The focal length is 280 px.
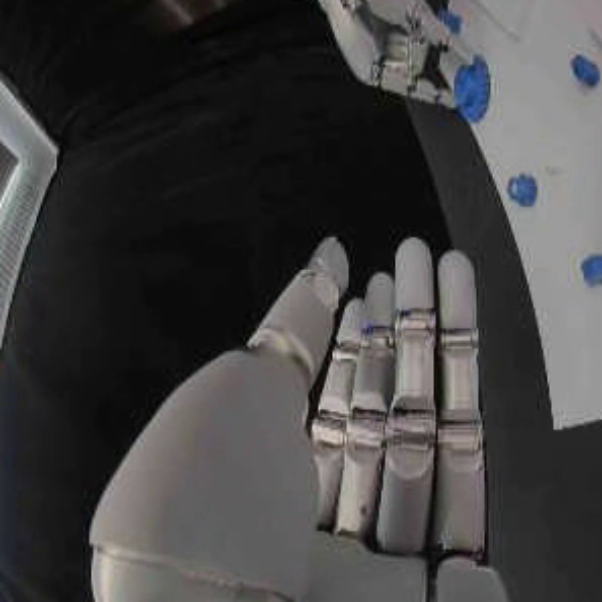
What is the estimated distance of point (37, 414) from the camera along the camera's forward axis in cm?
60.0

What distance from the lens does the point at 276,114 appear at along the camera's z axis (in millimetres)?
981

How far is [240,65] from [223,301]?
1.05 meters

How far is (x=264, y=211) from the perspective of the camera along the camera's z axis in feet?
2.61

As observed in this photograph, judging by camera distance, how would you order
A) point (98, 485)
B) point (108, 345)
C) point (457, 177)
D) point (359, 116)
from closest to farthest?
point (457, 177)
point (98, 485)
point (108, 345)
point (359, 116)

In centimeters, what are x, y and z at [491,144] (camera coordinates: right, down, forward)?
(19.4, -13.6, 23.8)

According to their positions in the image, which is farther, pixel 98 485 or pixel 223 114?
pixel 223 114

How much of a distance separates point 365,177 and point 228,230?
0.42 m

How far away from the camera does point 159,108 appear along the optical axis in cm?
113.8

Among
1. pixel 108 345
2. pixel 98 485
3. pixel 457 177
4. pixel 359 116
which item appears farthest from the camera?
pixel 359 116

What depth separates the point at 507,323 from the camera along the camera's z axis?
243 millimetres

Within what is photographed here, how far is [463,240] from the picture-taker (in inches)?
13.50

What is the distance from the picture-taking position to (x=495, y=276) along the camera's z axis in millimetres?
264

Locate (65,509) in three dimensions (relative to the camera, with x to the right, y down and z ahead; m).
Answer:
(-0.660, 0.433, 0.491)

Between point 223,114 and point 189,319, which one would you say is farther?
point 223,114

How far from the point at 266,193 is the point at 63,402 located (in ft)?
2.65

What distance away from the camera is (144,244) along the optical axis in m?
0.81

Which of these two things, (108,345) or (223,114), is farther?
(223,114)

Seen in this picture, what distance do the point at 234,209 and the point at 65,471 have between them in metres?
0.80

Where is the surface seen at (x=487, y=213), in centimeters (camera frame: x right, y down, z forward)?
(20.7, -8.6, 27.1)

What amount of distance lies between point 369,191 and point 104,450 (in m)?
0.94

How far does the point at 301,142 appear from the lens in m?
0.90

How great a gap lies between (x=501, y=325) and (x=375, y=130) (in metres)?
0.81
